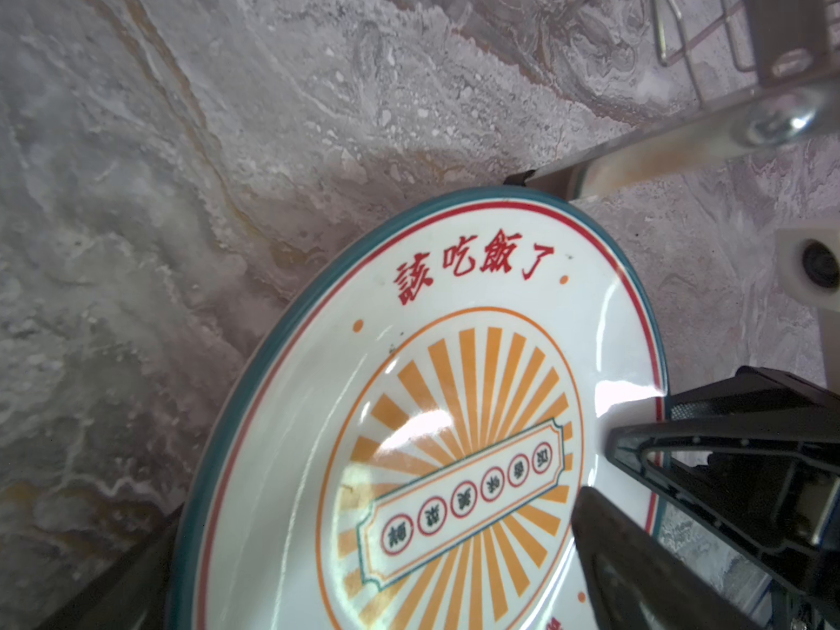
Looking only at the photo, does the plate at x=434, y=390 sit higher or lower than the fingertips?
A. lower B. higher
B. higher
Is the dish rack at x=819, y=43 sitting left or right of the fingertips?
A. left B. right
B. right
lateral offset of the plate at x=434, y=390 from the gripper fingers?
1.4 cm to the right
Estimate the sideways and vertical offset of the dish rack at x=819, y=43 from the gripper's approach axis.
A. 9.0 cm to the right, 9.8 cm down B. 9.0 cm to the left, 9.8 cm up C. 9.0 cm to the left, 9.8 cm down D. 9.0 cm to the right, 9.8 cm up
D. 9.0 cm to the right, 9.8 cm up
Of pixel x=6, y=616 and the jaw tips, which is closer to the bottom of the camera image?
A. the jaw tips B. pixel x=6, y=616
B. pixel x=6, y=616
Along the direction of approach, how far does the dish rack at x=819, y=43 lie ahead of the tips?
2.8 cm
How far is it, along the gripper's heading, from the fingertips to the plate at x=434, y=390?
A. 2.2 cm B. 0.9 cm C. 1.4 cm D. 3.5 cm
D. 3.5 cm
